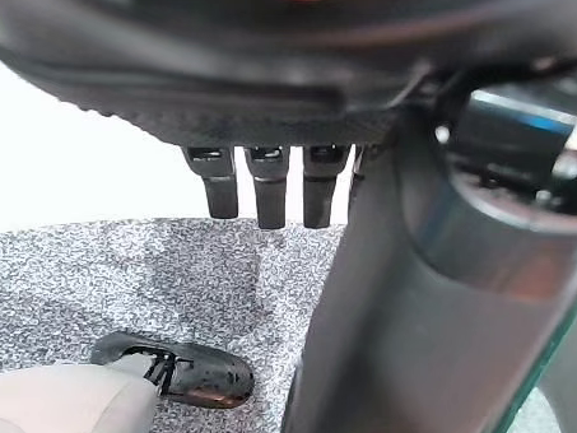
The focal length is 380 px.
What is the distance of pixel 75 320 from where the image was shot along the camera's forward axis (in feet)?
1.408

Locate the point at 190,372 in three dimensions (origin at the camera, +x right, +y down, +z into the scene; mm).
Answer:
(-110, 175, 417)

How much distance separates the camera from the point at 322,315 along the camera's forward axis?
2.76 inches

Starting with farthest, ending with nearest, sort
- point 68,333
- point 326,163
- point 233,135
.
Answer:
point 68,333 → point 326,163 → point 233,135

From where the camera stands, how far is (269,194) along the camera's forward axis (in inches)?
6.90

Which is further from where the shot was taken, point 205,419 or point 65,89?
point 205,419

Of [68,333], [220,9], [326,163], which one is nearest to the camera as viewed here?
[220,9]

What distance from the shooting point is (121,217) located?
0.459 metres

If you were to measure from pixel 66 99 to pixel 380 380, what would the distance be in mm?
68

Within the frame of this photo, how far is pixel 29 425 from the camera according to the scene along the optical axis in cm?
17.1

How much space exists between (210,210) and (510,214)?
0.134 meters

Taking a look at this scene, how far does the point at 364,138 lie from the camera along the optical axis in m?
0.077

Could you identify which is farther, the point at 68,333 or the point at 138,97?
the point at 68,333

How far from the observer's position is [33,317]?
421mm

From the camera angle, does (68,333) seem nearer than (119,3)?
No

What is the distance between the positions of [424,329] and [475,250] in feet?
0.045

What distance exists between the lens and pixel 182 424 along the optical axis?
431 mm

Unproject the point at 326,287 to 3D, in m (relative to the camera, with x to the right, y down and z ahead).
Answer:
(0.007, 0.013, 0.071)

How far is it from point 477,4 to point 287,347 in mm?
469

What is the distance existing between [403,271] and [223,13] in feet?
0.130

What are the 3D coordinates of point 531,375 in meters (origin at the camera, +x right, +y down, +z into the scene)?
(0.105, 0.069, 0.164)

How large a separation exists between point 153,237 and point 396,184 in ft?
1.464

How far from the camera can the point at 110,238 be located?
1.483 feet
